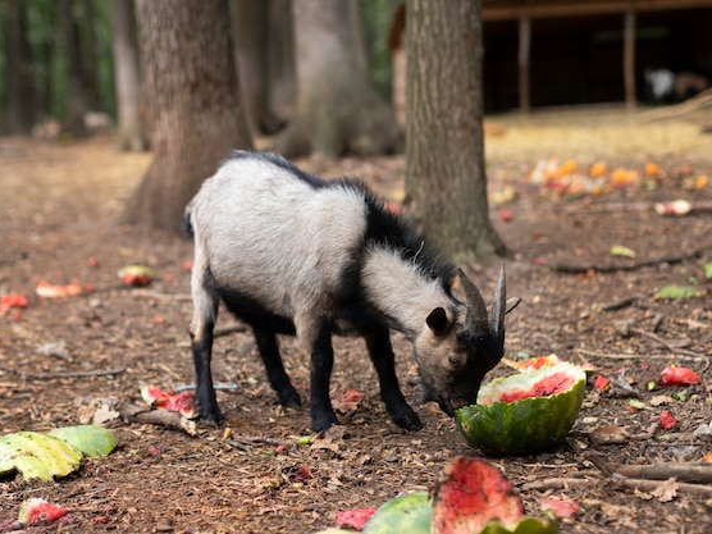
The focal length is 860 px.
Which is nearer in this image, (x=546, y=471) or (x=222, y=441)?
(x=546, y=471)

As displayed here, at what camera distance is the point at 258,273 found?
18.7 ft

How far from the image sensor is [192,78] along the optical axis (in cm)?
993

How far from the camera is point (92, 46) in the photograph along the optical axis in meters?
33.5

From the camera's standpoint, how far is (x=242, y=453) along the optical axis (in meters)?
5.04

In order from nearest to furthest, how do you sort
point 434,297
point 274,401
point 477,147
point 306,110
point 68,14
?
point 434,297
point 274,401
point 477,147
point 306,110
point 68,14

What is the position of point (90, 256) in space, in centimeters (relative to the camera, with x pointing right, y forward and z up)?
(-310, 997, 12)

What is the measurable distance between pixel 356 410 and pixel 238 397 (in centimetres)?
98

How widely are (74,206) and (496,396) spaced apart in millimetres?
9584

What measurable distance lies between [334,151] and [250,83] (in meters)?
6.69

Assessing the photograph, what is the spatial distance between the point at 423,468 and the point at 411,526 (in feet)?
3.97

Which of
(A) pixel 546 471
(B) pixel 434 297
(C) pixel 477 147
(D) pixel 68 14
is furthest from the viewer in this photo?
(D) pixel 68 14

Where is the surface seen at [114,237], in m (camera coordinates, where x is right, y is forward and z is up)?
(-2.95, 10.47, 0.36)

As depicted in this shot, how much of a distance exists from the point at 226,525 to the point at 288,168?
2.79 metres

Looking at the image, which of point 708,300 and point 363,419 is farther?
point 708,300

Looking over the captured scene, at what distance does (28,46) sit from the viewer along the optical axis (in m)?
34.0

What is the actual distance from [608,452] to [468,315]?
1.04 metres

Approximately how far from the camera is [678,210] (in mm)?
9388

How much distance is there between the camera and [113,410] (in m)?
5.71

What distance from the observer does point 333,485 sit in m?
4.43

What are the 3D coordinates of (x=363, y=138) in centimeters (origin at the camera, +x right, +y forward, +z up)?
(12, 1404, 210)

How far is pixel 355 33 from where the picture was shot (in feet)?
51.2

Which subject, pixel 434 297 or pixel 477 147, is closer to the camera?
pixel 434 297
